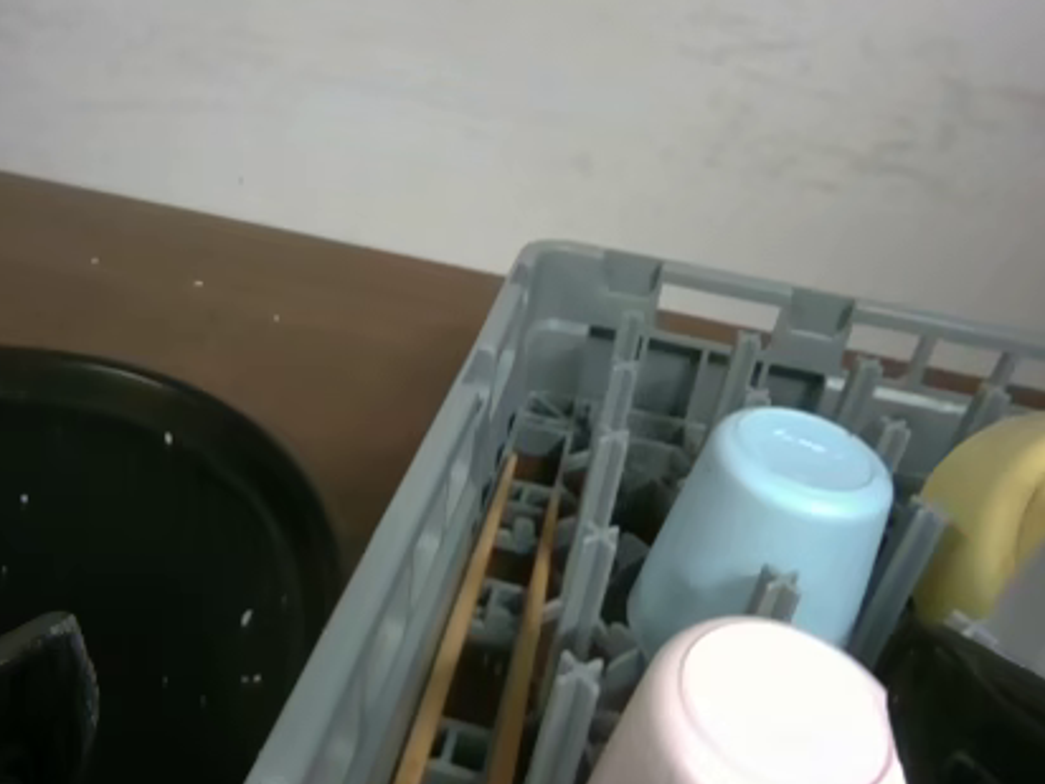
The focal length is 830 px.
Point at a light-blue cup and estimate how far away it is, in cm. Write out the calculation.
Position in the image: (782, 503)
Opposite edges: (670, 513), (868, 579)
Apparent size = sqrt((868 - 670)^2 + (579 - 513)^2) = 209 px
Real size ≈ 6.2 cm
Depth = focal length * real size / apparent size = 830 * 6.2 / 209 = 24.6 cm
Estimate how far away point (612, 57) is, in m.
0.551
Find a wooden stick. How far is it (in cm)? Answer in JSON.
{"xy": [422, 731], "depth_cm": 25.7}
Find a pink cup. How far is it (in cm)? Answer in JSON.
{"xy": [754, 731], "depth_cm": 16.8}
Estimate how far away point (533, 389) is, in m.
0.449
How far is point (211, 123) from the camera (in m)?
0.640
